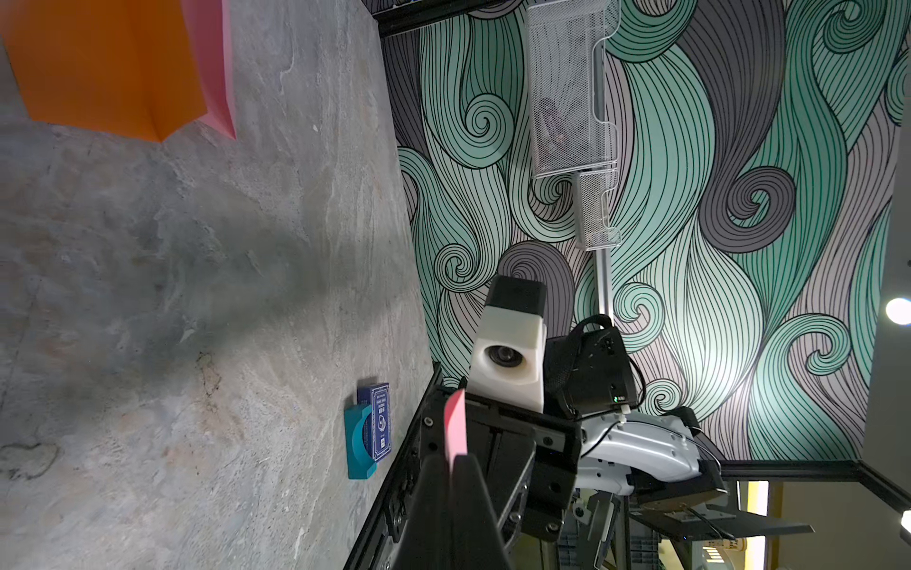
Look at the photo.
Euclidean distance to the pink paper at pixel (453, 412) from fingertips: 17 millimeters
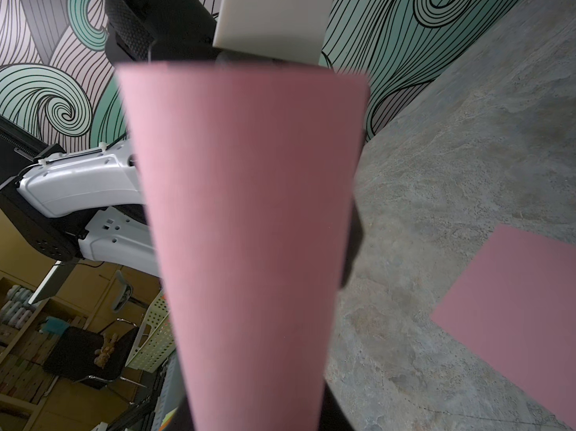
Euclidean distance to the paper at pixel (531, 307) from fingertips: 270 millimeters
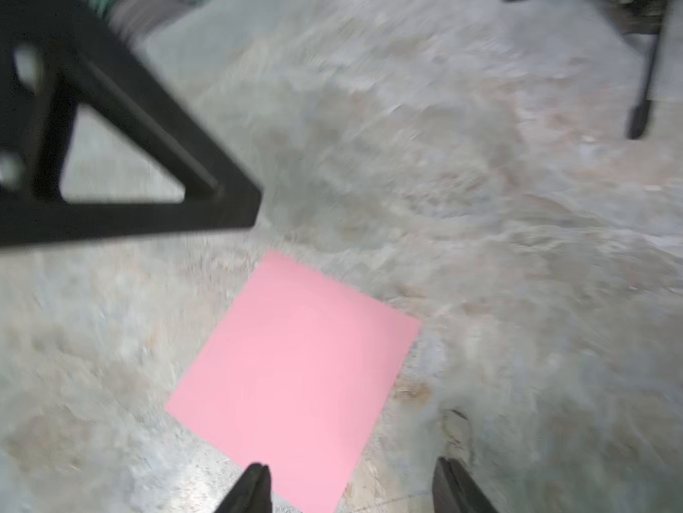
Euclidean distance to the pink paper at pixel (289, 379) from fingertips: 121 millimeters
